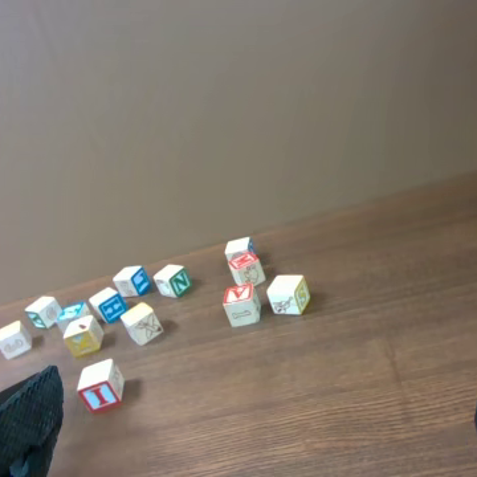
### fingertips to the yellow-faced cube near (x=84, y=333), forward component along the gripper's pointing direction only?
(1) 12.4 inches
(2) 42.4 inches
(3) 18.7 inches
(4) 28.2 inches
(1) 12.4 inches

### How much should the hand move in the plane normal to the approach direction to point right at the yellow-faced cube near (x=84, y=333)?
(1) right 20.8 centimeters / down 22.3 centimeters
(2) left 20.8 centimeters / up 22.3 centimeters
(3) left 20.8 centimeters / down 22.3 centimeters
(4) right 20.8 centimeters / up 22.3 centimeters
(3) left 20.8 centimeters / down 22.3 centimeters

